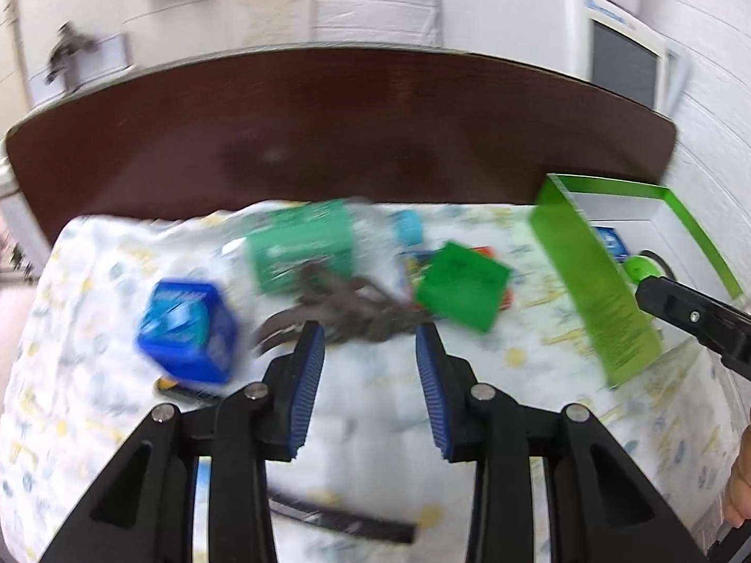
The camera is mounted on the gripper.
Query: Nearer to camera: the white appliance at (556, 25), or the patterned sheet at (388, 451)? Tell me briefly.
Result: The patterned sheet is closer to the camera.
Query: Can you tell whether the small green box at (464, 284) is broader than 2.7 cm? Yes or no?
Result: yes
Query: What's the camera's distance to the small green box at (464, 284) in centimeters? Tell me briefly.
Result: I'd say 21.5 cm.
